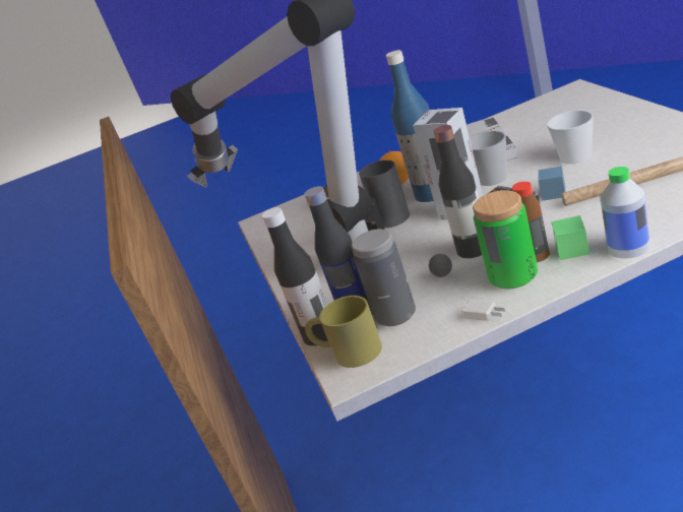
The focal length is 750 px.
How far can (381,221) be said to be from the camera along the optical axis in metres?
1.440

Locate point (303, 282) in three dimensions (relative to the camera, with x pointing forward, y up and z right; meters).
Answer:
(1.143, -0.041, -0.058)

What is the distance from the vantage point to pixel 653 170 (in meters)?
1.298

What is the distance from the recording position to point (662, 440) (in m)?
1.738

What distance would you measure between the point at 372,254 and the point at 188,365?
1.004ft

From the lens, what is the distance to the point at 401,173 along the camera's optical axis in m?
1.587

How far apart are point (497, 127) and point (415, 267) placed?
0.524 metres

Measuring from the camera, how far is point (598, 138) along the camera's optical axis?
1.522m

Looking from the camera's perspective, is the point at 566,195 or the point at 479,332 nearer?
the point at 479,332

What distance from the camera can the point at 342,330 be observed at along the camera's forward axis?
1085 mm

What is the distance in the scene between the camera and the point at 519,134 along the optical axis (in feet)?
5.442

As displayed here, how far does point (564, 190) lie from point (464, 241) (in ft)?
0.779

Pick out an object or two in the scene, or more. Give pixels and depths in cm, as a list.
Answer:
- bottle [333, 249]: 115.2 cm
- block [570, 238]: 116.7 cm
- jar [383, 277]: 112.7 cm

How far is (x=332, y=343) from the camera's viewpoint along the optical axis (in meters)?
1.111

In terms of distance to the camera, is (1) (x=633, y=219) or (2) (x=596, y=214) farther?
(2) (x=596, y=214)

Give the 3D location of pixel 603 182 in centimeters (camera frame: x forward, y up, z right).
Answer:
(131.0, 13.2, 46.7)

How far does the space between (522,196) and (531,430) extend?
0.941 m

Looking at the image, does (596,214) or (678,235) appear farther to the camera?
(596,214)
